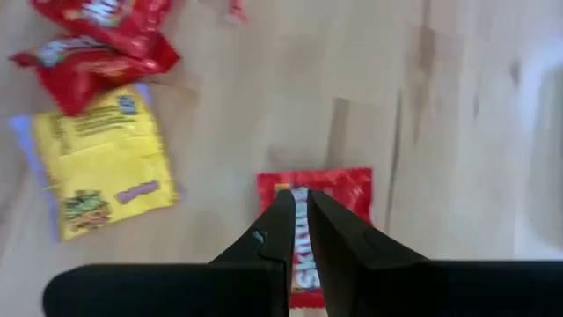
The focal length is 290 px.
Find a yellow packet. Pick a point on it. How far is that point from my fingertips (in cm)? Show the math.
Where the fingertips would meet: pixel (307, 205), depth ≈ 10.9 cm
Yellow packet: pixel (100, 149), depth ≈ 15.8 cm
Forward = object depth - fingertip depth = 15.8 - 10.9 = 4.9 cm
Right of the fingertips ≈ -11.0 cm
Down from the fingertips ≈ -2.3 cm
Total distance = √(forward² + right² + down²) = √(4.9² + (-11.0)² + (-2.3)²) = 12.3 cm
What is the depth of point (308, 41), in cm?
19.6
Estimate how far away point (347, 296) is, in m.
0.07
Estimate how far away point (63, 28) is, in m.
0.18
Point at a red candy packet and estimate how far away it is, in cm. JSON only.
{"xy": [345, 183], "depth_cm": 17.4}
